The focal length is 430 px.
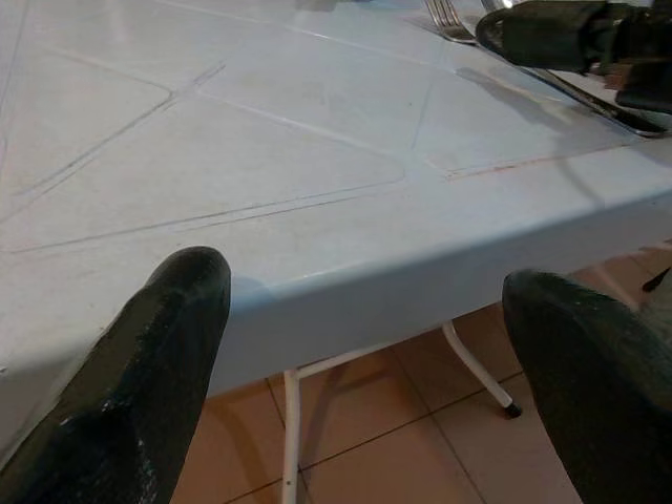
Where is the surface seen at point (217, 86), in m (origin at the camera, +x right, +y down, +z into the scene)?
(-0.058, -0.076, 0.201)

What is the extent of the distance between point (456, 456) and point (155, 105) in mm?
854

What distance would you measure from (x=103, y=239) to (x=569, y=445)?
4.84 inches

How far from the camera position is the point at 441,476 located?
2.644ft

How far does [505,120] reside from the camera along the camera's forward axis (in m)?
0.20

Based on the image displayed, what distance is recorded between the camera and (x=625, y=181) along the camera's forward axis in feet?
0.57

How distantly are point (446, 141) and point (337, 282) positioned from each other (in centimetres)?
9.7

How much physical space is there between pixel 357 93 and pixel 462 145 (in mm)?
60

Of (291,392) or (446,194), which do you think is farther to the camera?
(291,392)

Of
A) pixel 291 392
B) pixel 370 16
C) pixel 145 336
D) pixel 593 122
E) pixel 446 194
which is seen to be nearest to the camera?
pixel 145 336

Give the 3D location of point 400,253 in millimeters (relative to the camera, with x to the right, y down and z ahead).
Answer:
(18, 1, 129)

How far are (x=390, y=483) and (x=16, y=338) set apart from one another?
32.63 inches

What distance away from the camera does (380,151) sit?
172 millimetres

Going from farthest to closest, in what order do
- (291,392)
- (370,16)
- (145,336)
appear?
1. (291,392)
2. (370,16)
3. (145,336)

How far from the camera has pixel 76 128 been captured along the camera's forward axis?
163mm

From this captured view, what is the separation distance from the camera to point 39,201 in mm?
130

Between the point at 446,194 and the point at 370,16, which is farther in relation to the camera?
the point at 370,16

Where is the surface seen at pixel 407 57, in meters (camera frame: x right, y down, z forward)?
(0.040, -0.114, 0.253)

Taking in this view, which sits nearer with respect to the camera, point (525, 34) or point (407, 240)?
point (407, 240)

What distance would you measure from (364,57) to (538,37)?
91 mm

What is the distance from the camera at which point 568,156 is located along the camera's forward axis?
184mm

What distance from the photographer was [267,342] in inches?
4.69

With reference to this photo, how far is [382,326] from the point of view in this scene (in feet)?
0.46
